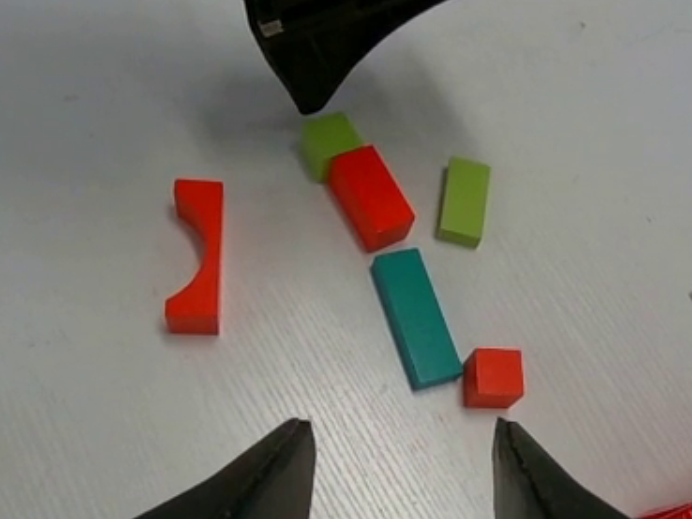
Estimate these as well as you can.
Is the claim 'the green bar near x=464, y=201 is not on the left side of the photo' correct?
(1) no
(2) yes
2
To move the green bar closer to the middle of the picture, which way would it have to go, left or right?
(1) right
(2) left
2
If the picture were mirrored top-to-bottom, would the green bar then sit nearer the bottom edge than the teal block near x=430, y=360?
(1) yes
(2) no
1
